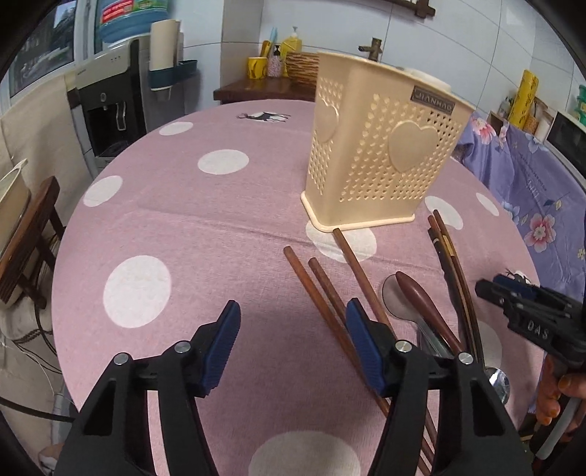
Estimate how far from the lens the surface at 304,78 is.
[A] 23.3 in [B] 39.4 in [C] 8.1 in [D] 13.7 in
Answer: A
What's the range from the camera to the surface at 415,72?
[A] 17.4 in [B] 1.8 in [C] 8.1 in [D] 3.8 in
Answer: A
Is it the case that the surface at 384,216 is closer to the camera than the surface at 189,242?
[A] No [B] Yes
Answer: A
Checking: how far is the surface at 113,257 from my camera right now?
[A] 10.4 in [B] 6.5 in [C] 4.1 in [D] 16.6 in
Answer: B
